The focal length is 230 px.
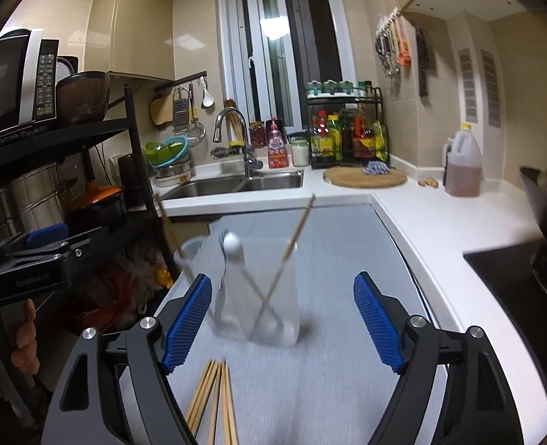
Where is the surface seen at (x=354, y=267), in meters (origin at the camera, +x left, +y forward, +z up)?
(-0.164, 0.433, -0.092)

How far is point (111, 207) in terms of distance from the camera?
64.3 centimetres

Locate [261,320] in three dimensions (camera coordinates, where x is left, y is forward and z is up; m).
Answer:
(0.018, 0.293, -0.135)

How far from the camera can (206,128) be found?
123.3 cm

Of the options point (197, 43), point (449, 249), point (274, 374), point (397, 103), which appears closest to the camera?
point (274, 374)

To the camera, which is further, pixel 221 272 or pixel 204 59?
pixel 204 59

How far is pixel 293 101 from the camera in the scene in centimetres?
119.5

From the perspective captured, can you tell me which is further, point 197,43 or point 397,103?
point 197,43

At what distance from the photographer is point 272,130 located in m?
1.145

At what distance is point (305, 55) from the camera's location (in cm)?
106.1

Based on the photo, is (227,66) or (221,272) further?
(227,66)

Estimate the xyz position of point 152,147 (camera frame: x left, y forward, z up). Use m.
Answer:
(0.710, 1.139, 0.437)

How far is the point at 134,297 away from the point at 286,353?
29.77 inches

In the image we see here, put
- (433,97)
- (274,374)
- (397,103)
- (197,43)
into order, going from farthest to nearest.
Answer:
(197,43)
(397,103)
(433,97)
(274,374)

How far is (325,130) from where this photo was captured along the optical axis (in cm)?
101.6

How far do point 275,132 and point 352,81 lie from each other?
1.821 ft

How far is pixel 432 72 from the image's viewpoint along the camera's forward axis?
542 mm

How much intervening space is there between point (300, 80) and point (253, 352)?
4.387 feet

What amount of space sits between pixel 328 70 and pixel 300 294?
1254 mm

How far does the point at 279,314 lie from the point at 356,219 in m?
0.432

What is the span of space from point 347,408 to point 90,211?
0.832 m

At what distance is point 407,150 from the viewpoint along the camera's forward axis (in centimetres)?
79.1

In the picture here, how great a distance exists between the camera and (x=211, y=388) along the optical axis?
23.5 centimetres
